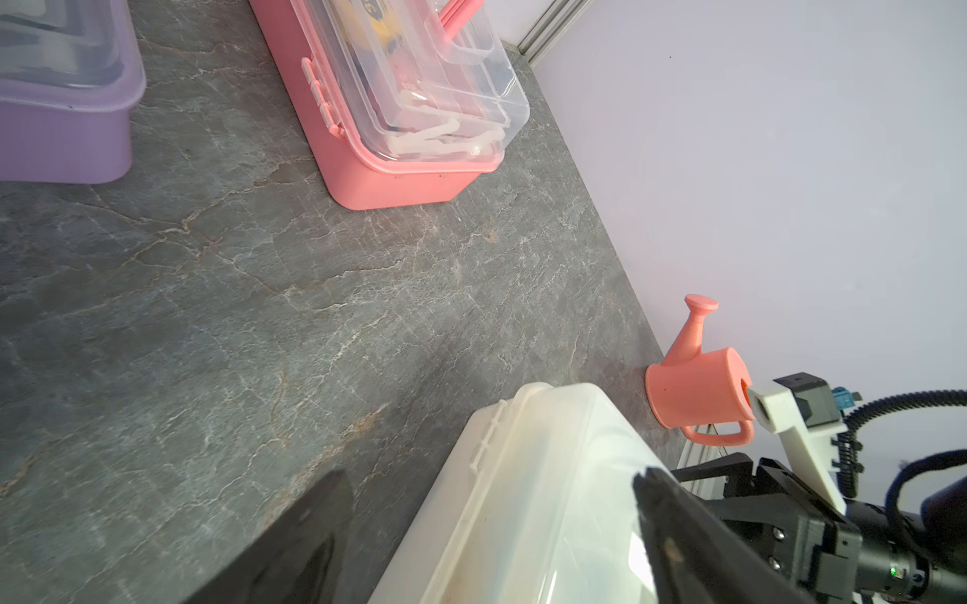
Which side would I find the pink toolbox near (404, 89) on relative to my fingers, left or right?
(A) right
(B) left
(B)
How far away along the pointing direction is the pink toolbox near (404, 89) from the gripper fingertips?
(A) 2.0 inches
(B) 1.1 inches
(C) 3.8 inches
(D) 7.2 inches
(D)
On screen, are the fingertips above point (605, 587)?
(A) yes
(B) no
(A)
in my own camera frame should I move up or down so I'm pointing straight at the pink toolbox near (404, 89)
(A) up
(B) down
(A)
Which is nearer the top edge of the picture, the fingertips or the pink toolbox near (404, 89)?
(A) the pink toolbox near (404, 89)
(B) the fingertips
(A)
